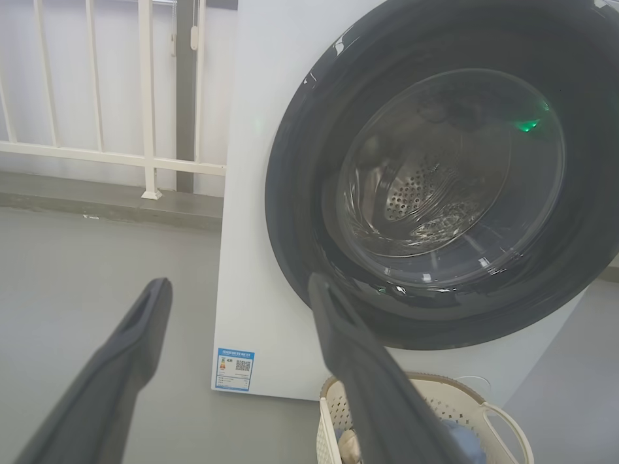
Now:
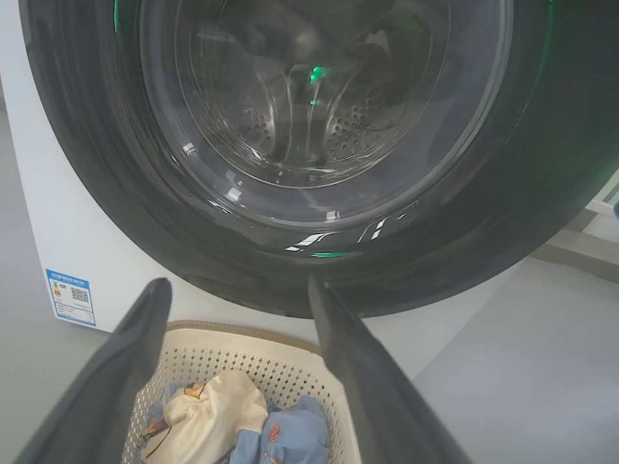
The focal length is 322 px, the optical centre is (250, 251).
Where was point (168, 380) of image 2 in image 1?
[334, 425]
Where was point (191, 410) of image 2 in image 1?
hidden
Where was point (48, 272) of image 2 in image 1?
[220, 350]
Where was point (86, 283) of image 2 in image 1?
[252, 355]
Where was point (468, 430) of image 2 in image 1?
[561, 428]
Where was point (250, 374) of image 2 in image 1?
hidden
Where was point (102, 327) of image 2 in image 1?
[254, 391]
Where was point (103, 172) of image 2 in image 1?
[305, 268]
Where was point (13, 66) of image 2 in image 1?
[237, 203]
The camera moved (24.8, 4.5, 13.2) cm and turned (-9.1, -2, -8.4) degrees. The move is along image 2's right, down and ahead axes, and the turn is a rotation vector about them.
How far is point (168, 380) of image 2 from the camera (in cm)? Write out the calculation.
Match in image 1: (334, 425)
Lens distortion: small
With the camera's turn undone = (334, 425) rotated by (9.1, 2, 8.4) degrees = (318, 375)
Parallax in x = 318 - 168 = 150 px
Pixels from centre = 318 - 250 = 68 px
Depth = (focal length * move right - pixels from centre * move ahead) / parallax = (322 * 24.8 - 68 * 13.2) / 150 = (7985.6 - 897.6) / 150 = 7088 / 150 = 47.3 cm
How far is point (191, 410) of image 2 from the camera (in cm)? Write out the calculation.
Match in image 1: hidden, so can't triangulate
Depth by eye ≈ 40.3 cm
